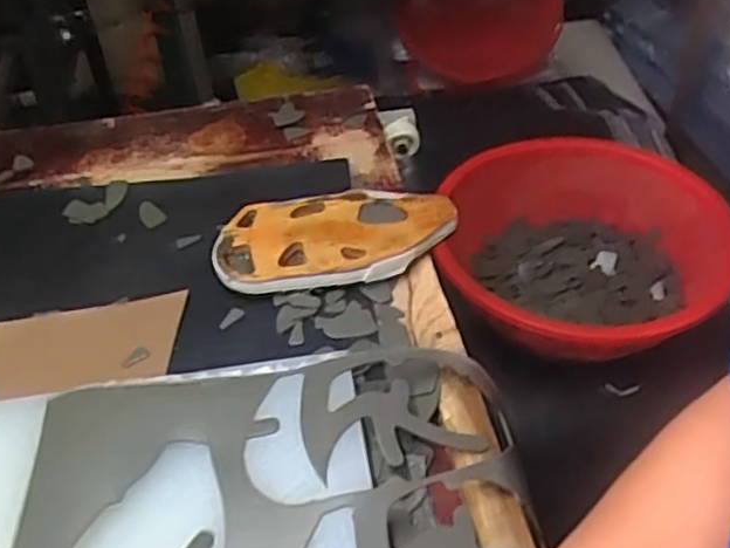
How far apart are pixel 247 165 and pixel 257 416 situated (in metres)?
0.334

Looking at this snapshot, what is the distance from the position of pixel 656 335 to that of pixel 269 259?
1.602 feet

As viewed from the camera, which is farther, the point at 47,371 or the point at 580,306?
the point at 580,306

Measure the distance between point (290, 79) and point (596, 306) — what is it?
1133 millimetres

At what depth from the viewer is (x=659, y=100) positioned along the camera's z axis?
204.6 cm

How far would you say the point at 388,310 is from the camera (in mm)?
646

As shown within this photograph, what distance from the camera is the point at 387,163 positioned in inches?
31.14

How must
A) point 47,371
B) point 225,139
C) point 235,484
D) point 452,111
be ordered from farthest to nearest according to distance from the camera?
point 452,111
point 225,139
point 47,371
point 235,484

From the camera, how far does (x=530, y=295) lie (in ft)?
3.432

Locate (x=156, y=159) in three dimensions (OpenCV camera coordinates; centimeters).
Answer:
(-22.4, -12.2, 79.9)

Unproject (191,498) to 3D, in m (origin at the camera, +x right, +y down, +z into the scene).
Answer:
(-0.110, 0.142, 0.477)

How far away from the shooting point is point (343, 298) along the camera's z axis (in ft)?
2.138

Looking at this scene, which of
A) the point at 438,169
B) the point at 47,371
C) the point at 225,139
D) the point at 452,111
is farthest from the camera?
the point at 452,111

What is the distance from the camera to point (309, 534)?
46.0 centimetres

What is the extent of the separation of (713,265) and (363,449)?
699 millimetres

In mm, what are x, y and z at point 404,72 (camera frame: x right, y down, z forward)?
(101, -526, 1968)

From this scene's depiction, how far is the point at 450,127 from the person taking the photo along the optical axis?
133.0 centimetres

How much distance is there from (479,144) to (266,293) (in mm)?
793

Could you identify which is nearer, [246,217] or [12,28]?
[246,217]

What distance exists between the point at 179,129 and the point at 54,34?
1.169 feet

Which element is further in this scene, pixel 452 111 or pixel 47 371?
pixel 452 111

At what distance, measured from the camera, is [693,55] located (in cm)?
187.8

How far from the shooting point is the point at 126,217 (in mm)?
718
